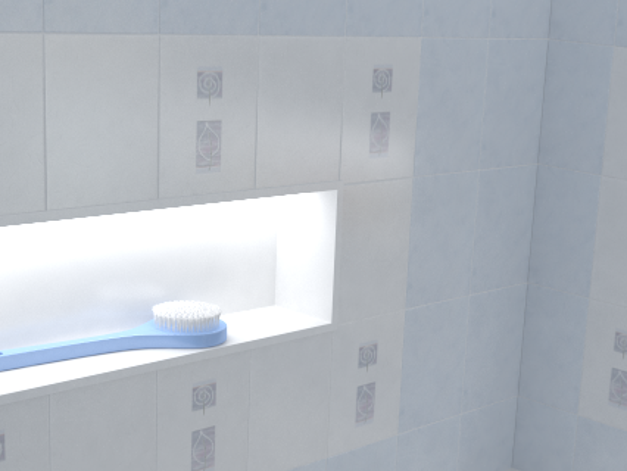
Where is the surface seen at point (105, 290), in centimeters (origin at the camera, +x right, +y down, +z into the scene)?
(-44, 12, 286)

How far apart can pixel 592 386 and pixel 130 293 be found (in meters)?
1.31

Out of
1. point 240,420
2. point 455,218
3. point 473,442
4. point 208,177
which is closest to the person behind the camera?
point 208,177

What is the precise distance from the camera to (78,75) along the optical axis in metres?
2.50

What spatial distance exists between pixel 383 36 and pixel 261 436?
956mm

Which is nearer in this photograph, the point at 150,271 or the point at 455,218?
the point at 150,271

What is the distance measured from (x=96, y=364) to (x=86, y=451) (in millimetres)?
176

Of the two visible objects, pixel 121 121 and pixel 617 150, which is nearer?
pixel 121 121

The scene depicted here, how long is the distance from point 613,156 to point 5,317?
5.18 feet

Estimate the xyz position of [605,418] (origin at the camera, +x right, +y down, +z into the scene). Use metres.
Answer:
(0.79, 0.49, 3.45)

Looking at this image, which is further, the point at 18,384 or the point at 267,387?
the point at 267,387

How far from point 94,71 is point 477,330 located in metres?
1.39

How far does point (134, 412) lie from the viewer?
272 centimetres

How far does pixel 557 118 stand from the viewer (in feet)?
11.4

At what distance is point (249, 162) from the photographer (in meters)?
2.82

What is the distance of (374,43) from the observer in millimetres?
3014

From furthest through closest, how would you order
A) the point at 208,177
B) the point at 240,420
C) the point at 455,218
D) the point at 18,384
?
1. the point at 455,218
2. the point at 240,420
3. the point at 208,177
4. the point at 18,384

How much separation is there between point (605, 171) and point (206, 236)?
1.07m

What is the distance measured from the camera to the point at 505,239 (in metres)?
3.49

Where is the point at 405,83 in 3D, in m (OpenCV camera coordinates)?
(0.22, -0.36, 3.11)

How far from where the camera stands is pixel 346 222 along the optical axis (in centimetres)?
305

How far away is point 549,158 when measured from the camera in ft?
11.5

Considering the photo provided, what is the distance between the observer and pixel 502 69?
11.0 feet
